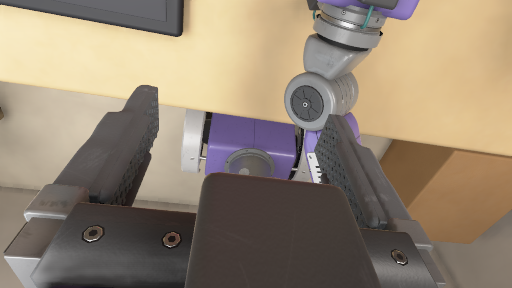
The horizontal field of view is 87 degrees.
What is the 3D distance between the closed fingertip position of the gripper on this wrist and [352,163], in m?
0.066

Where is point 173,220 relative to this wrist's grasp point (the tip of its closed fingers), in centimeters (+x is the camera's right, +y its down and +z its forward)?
(-1.4, 3.3, -8.8)

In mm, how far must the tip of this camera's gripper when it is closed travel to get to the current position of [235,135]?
882

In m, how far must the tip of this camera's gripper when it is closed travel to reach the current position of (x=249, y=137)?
0.887

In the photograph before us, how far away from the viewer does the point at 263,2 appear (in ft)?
1.222

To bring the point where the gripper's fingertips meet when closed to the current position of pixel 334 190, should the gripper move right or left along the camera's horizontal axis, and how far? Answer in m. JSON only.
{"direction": "right", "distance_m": 0.024}

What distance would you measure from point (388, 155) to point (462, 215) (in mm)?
440

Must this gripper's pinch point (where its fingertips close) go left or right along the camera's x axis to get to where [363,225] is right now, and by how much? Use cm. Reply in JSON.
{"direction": "right", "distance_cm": 5.0}

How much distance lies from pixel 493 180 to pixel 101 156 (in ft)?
5.128

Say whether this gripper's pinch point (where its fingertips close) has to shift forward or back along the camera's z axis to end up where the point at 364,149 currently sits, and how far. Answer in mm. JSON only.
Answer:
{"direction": "back", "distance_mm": 26}

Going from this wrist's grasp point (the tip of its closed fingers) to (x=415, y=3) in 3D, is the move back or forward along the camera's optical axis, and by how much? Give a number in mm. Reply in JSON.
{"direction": "forward", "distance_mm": 87}

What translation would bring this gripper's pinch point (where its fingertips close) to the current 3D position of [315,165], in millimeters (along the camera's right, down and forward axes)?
(81, 40, 177)

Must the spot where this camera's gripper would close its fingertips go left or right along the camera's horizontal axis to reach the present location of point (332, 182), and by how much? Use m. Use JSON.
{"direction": "right", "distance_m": 0.047}

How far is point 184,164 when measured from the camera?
3.495 feet

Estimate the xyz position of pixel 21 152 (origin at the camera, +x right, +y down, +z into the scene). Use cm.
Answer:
(-125.0, 4.5, 144.1)

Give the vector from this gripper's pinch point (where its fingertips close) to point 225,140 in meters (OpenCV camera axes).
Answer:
(-0.107, 0.000, 0.858)

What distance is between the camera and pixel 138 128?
0.113 meters

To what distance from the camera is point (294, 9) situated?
0.379 meters

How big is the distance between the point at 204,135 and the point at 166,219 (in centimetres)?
109.5

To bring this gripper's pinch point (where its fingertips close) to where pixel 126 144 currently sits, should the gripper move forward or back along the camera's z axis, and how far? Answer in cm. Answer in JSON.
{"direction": "back", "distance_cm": 5.4}
